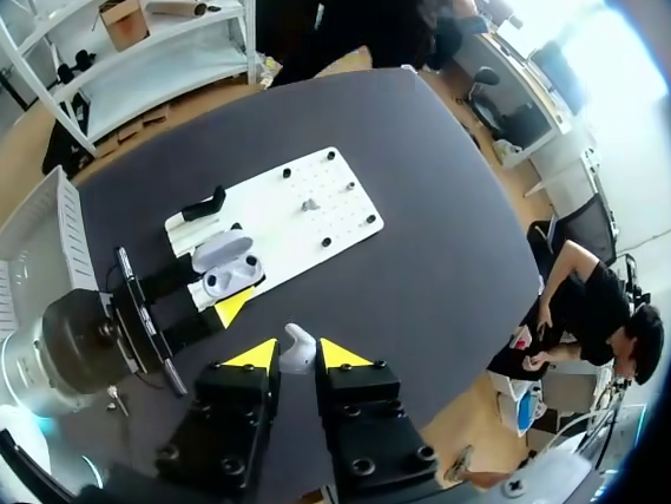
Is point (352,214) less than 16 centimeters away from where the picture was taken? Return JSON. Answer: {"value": false}
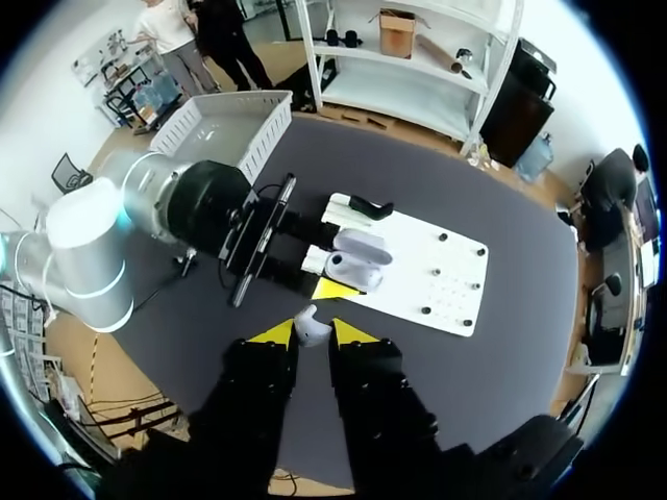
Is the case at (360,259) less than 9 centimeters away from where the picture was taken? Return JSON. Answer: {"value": false}
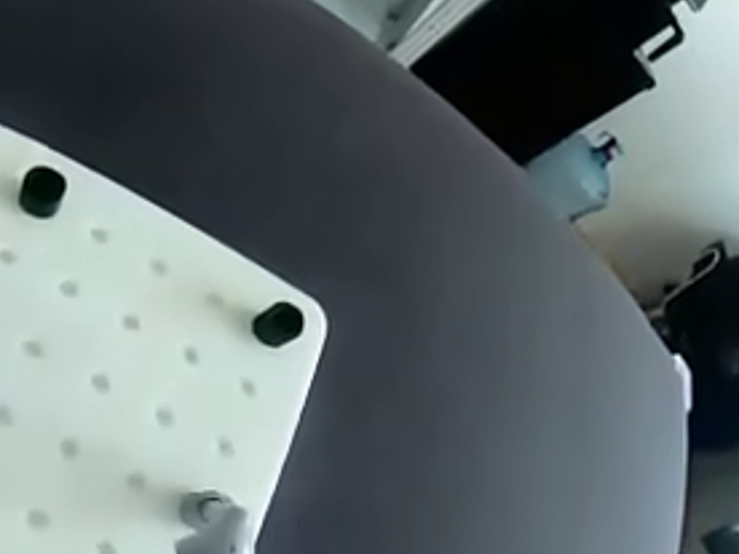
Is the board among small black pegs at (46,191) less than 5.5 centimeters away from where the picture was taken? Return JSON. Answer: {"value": false}
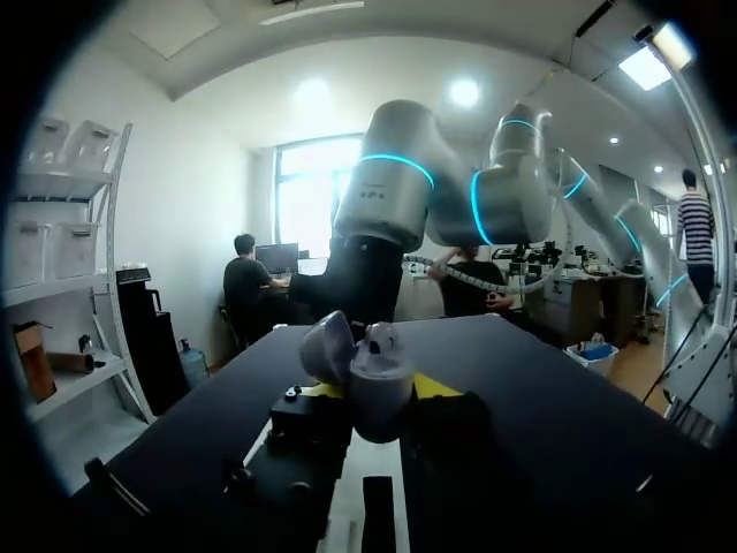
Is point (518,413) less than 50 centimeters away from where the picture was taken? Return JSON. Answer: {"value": true}
